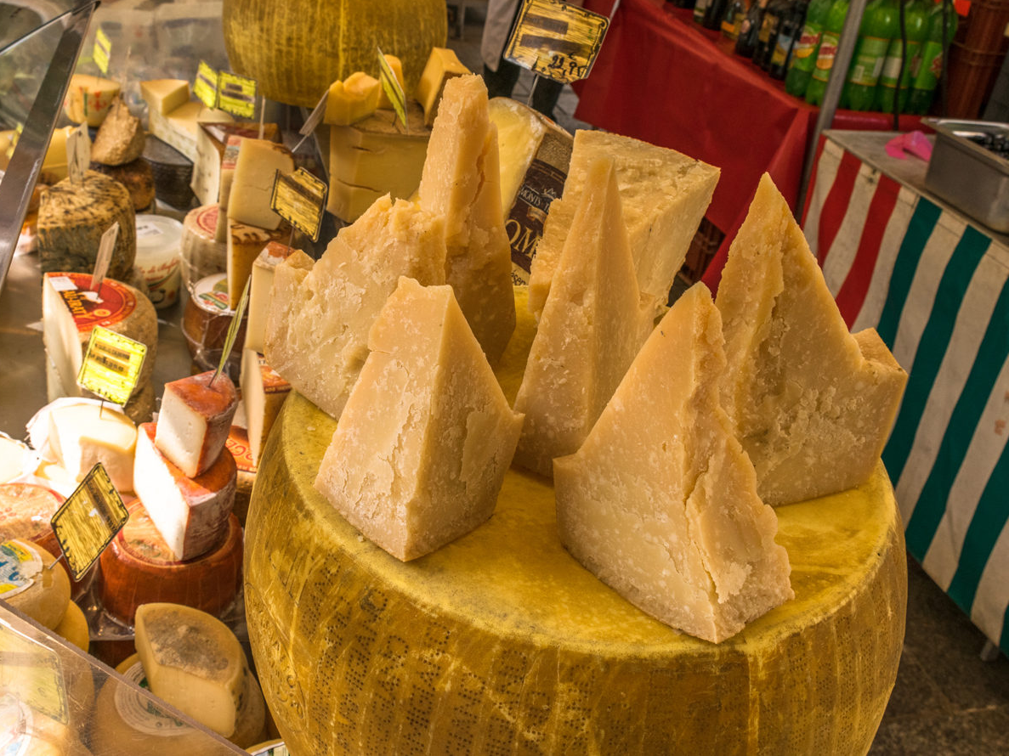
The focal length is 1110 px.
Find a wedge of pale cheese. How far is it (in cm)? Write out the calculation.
Pixel: (675, 488)
Edges: (661, 320), (694, 634)
Size in the image = √((694 - 661)² + (634 - 320)²) = 316 px
Real size ≈ 20.6 cm
Depth = focal length · real size / size in the image = 1110 · 20.6 / 316 = 72.4 cm
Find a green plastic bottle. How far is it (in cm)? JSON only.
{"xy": [873, 47], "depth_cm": 242.7}
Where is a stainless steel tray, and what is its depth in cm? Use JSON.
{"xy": [992, 177], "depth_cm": 179.7}
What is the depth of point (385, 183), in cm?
154.6
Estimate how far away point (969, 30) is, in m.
2.437
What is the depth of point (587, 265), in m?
0.799
